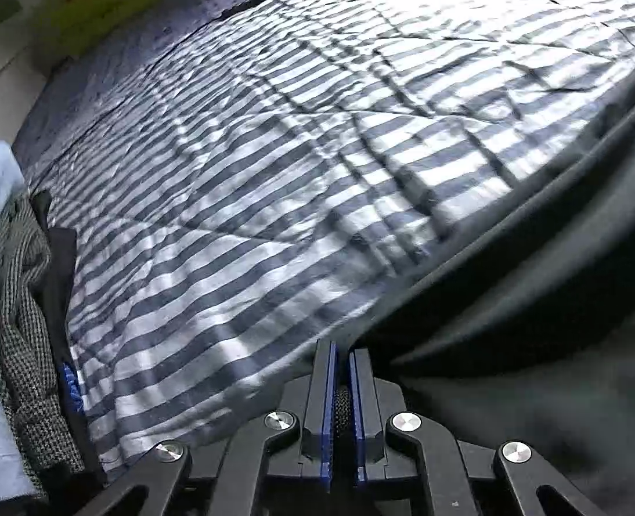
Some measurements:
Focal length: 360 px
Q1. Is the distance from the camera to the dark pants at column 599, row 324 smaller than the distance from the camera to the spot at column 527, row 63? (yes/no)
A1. Yes

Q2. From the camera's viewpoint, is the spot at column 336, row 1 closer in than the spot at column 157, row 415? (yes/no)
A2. No

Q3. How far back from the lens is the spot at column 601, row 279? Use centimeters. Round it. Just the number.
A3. 11

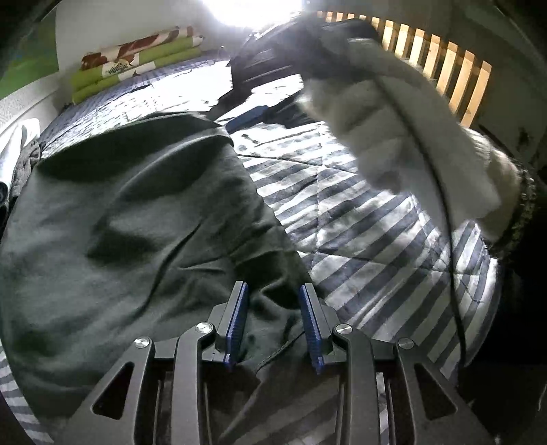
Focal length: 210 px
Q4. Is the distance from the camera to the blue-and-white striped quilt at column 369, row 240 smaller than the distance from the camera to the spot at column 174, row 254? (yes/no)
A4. No

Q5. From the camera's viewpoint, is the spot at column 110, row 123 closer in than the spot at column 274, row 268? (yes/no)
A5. No

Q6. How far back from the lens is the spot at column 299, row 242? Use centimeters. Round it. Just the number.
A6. 15

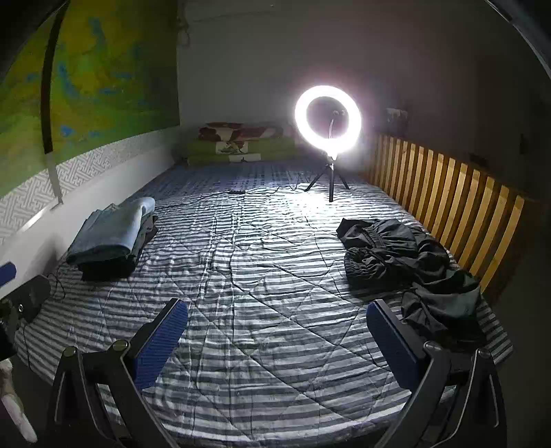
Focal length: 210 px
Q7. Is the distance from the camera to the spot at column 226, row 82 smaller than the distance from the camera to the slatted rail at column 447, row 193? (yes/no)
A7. No

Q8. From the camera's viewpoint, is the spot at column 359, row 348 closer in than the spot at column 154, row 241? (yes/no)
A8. Yes

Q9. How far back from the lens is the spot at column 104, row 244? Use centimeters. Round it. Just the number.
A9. 42

